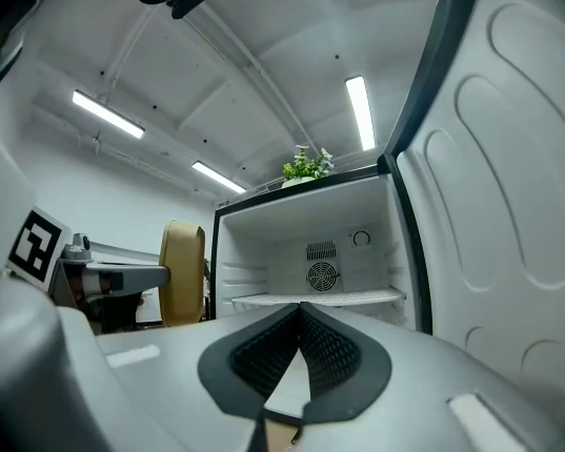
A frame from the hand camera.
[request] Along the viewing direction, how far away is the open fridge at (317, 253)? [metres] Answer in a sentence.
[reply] Along the camera's viewing axis, the open fridge at (317, 253) is 0.451 metres out.
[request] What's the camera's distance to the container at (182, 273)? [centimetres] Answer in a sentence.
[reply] The depth of the container at (182, 273) is 20.1 centimetres.
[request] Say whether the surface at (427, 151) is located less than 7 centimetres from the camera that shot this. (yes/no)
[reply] No.
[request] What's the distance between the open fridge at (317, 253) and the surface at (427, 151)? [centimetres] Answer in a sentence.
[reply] The segment joining the open fridge at (317, 253) and the surface at (427, 151) has a length of 37.6 centimetres.
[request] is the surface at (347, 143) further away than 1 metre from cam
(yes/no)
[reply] Yes.
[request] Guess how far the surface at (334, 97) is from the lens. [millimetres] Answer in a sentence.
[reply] From where the picture was taken, the surface at (334, 97) is about 2026 millimetres away.
